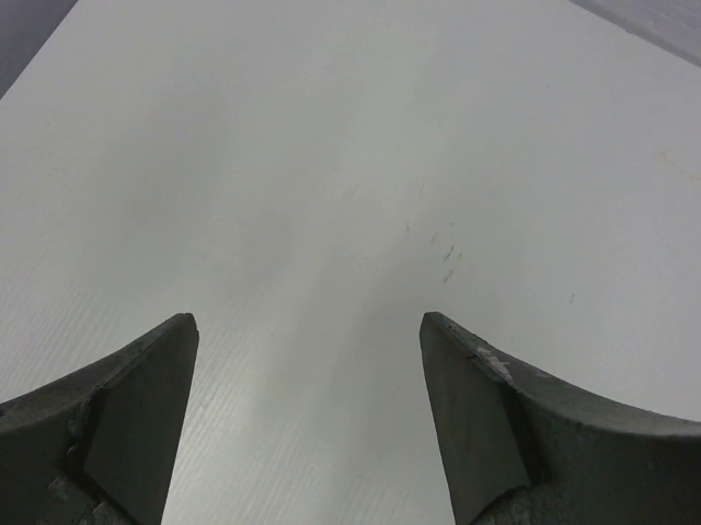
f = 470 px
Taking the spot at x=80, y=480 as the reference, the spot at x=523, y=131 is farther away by 11.5 inches.
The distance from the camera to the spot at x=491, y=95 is 14.4 inches.
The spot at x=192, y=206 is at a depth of 12.4 inches.
